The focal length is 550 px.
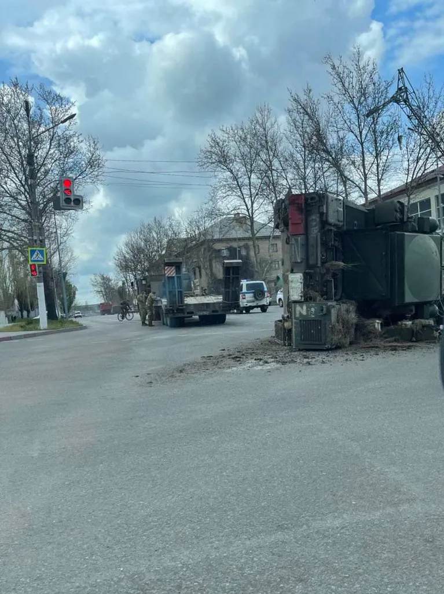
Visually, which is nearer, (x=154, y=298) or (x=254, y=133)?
(x=154, y=298)

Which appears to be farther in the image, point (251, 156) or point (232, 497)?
point (251, 156)

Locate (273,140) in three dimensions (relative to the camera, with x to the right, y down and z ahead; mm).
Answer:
(3714, -11267, 39469)

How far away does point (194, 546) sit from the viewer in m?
3.22

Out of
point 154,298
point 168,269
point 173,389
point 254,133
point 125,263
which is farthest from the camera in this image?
point 125,263

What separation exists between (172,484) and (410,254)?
842 centimetres

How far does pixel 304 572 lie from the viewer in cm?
287

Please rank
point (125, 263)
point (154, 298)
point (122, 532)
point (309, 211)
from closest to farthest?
point (122, 532) < point (309, 211) < point (154, 298) < point (125, 263)

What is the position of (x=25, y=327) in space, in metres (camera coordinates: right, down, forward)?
(-10.12, 1.55, 28.14)

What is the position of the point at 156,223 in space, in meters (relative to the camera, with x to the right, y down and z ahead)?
(-7.56, -8.42, 62.72)

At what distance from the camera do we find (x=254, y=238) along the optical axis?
158 feet

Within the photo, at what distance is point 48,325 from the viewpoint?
2905 centimetres

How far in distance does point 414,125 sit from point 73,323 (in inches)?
790

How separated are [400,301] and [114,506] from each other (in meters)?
8.48

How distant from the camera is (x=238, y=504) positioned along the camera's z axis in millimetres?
3770

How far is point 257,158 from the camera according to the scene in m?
42.2

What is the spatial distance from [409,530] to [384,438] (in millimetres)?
1805

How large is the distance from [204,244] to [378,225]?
4591 cm

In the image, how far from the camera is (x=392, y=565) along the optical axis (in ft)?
9.48

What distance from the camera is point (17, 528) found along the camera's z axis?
359cm

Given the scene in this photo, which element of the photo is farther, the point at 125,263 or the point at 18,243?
the point at 125,263

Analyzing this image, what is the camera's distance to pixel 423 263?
11.6m

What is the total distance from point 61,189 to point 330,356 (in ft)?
40.1
